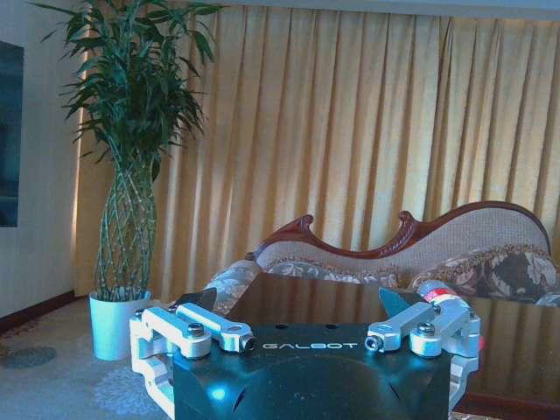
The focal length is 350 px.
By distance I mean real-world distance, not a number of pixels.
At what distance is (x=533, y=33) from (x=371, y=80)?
1.158 metres

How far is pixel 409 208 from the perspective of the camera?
2.460 metres

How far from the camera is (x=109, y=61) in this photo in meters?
1.798

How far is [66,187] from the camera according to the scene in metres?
2.551

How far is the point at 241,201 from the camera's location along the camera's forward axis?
2.602m

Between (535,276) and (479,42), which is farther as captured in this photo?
(479,42)

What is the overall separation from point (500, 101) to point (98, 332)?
3.008 meters

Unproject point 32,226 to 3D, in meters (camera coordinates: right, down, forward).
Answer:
(-1.667, 0.082, 2.294)

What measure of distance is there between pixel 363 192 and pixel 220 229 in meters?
1.100

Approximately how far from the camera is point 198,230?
261.9 centimetres

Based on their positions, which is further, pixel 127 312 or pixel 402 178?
pixel 402 178

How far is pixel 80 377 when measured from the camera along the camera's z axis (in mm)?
1729

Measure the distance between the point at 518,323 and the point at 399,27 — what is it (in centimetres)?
237.9

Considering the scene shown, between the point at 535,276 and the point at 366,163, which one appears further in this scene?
the point at 366,163

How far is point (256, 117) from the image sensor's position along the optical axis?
8.386 ft

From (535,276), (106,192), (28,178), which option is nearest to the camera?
(535,276)

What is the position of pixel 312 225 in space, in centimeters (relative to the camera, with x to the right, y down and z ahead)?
(23.1, 8.3, 254.4)

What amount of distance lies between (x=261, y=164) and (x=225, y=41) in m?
0.952

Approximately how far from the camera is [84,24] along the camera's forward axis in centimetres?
197.1

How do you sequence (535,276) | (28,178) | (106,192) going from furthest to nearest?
(106,192), (28,178), (535,276)

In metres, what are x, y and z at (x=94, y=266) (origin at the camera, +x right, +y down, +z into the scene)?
(-1.450, 0.407, 2.655)

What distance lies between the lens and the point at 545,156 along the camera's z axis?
2420 millimetres

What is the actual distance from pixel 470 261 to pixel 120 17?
2239 mm
